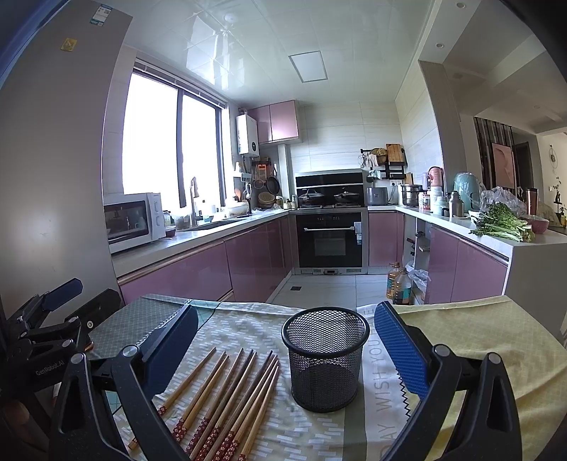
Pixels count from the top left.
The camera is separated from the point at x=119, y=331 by 0.3 m.
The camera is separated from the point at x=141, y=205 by 0.9 m.
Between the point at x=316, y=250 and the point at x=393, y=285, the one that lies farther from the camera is the point at x=316, y=250.
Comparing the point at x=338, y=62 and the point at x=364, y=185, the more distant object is the point at x=364, y=185.
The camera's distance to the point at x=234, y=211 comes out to 2.2 m.
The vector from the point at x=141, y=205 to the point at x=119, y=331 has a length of 0.7 m.
